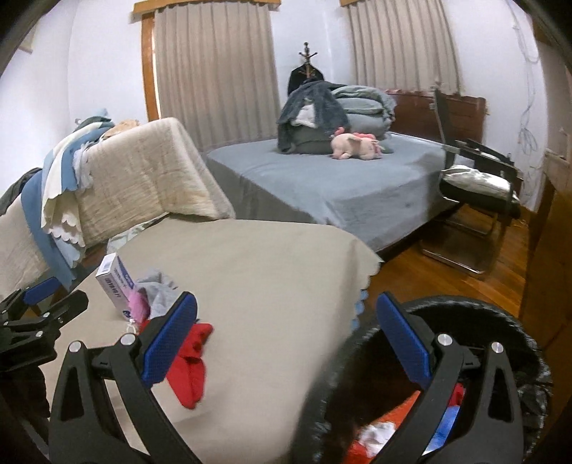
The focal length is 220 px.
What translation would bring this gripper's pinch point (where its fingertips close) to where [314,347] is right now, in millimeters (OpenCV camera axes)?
(32, 101, 110)

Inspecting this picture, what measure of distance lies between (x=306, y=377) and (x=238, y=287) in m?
0.181

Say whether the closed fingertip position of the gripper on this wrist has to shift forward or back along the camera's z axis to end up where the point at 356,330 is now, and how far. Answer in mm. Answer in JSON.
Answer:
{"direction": "forward", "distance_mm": 103}

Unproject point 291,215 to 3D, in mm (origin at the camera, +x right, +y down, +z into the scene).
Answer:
(14, -66, 771)

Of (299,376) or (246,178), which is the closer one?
(299,376)

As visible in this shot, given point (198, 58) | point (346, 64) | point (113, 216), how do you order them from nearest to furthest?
point (113, 216), point (198, 58), point (346, 64)

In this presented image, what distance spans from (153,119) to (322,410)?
265.7cm

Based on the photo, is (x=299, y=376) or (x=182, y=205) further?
(x=182, y=205)

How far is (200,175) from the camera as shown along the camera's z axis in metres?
0.538

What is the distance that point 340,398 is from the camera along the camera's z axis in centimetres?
17.3

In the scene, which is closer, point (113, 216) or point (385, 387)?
point (385, 387)

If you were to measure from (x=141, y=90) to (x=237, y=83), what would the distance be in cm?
113.0

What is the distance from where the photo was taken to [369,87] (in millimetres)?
1143

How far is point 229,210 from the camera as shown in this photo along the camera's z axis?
0.699 m

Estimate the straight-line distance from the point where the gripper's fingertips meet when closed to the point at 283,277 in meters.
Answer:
0.222

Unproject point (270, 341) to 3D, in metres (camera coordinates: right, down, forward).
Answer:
(-0.022, 0.134, 0.250)

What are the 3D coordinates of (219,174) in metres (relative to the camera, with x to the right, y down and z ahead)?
(-0.519, -0.459, 1.583)

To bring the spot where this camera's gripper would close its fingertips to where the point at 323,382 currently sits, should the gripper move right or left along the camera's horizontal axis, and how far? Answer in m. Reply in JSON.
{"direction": "right", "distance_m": 0.035}

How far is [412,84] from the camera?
168.0 cm

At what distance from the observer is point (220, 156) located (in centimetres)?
166.4

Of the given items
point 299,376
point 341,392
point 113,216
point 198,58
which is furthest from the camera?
point 198,58

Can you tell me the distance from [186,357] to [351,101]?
1.530 metres

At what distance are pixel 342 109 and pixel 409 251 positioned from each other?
3.237 ft

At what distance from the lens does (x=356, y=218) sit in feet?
2.553

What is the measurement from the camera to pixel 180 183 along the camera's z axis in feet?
1.698

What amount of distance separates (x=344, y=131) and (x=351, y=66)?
193.4cm

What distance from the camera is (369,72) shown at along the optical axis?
2032mm
